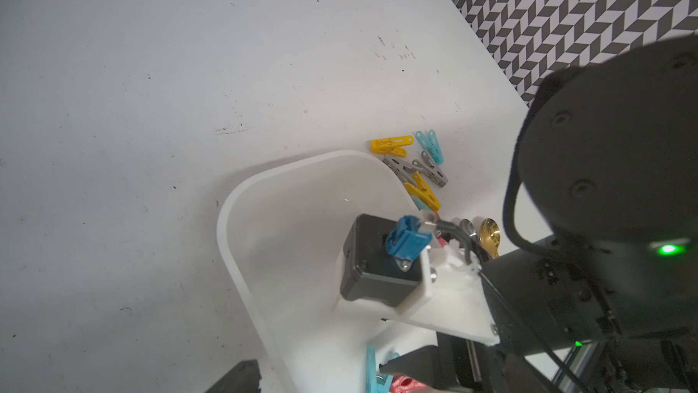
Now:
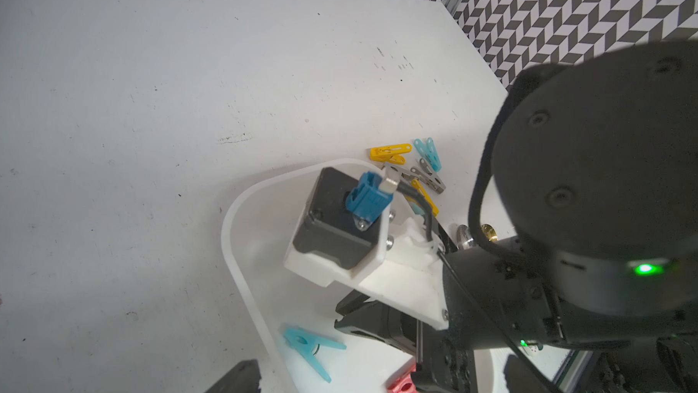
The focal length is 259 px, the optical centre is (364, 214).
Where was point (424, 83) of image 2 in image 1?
[426, 73]
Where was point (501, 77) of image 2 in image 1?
[504, 68]
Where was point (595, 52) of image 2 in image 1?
[602, 42]
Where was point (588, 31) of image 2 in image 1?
[595, 20]
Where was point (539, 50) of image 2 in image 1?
[544, 40]
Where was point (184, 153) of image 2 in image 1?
[179, 145]
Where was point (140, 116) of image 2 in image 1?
[133, 105]
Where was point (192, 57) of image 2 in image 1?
[187, 44]
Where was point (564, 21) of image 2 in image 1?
[570, 10]
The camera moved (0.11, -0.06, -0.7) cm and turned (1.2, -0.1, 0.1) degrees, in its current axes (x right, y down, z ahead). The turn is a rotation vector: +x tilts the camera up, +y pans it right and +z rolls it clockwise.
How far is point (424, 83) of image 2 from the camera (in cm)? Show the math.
In image 1: (426, 73)
Lens distortion: small, but non-square pixels can throw off triangulation
Depth ≈ 51.3 cm
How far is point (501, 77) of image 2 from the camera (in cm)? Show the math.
In image 1: (504, 68)
Lens distortion: small, but non-square pixels can throw off triangulation
Depth ≈ 68.4 cm
